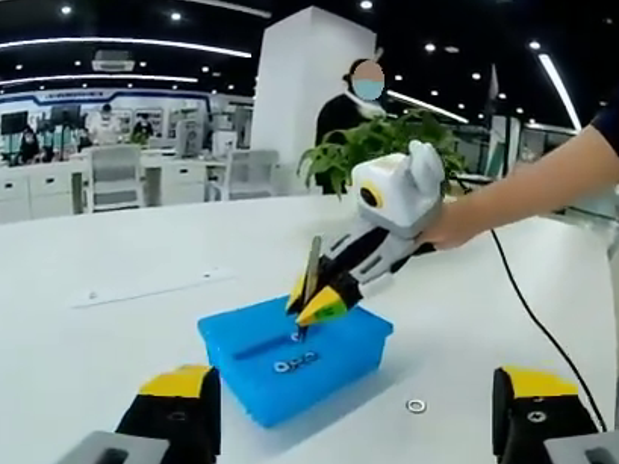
distance between pixel (591, 390) and the plant near (371, 144):
664 mm.
estimated depth of pixel (445, 112):
5000 mm.
closest between the plant near (371, 144) and pixel (132, 50):
The plant near (371, 144).
real distance pixel (401, 244) to pixel (221, 65):
6006 mm.
straight-line distance pixel (445, 112) to pixel (597, 188):
5612 mm.
nearer the camera, pixel (568, 325) or pixel (401, 244):
Pixel (401, 244).
pixel (591, 390) depth estimate:
227 mm.
